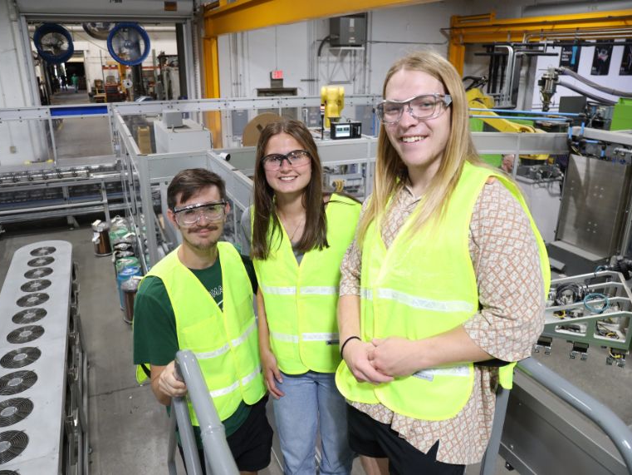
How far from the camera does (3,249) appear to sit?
7.19 m

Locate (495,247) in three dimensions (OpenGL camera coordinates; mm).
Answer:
(379, -21, -1013)

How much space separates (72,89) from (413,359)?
30408 mm

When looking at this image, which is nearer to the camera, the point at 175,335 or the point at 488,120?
the point at 175,335

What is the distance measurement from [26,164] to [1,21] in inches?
112

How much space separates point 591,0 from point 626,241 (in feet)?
22.9

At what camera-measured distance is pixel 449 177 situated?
1108mm

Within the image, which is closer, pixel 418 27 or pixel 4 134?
pixel 4 134

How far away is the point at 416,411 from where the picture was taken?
46.6 inches

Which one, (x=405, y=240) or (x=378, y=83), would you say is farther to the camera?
(x=378, y=83)

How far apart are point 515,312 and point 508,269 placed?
0.31 feet

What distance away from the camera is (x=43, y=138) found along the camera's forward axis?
9055 millimetres

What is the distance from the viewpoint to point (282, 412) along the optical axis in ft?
5.74

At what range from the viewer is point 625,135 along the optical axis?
436cm

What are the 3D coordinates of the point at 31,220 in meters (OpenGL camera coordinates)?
(-4.82, 0.28, -8.15)

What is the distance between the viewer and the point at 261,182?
1.70 m

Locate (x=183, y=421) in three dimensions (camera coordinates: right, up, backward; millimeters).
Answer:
(-388, -540, -1411)

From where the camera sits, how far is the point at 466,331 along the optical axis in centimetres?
107

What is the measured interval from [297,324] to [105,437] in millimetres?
2753

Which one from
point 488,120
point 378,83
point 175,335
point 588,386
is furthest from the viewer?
point 378,83

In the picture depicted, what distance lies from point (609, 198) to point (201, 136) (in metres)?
4.12

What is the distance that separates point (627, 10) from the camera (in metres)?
8.25

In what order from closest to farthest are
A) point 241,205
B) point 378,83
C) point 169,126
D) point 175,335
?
point 175,335, point 241,205, point 169,126, point 378,83
